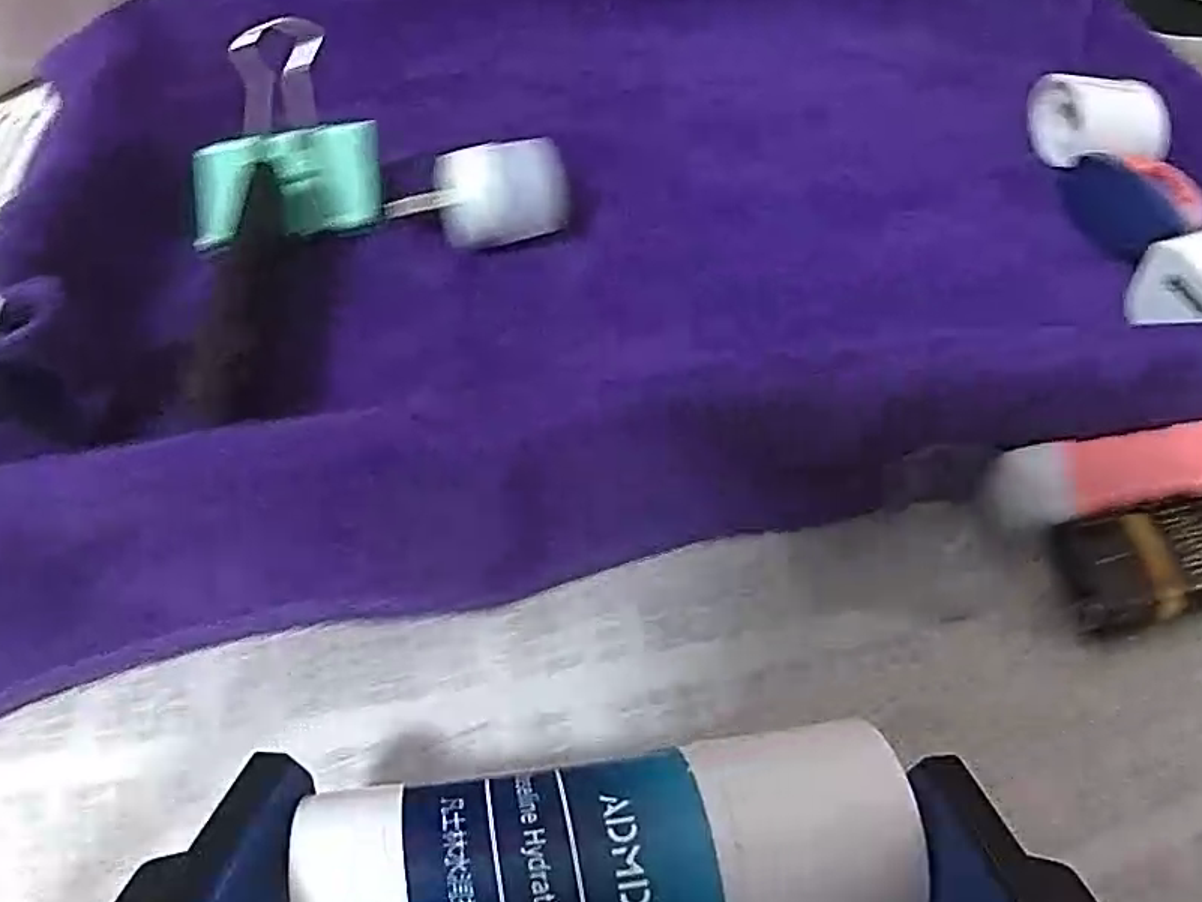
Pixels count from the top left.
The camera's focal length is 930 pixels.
[INFO] more distant: the dark gold-lettered tube at (1199, 550) or the green binder clip: the green binder clip
[INFO] more distant: the white cap or the black pen: the white cap
[INFO] more distant: the pink tube at (1147, 467) or the purple towel: the purple towel
[INFO] d(the pink tube at (1147, 467), the white cap at (504, 197)): 5.7 inches
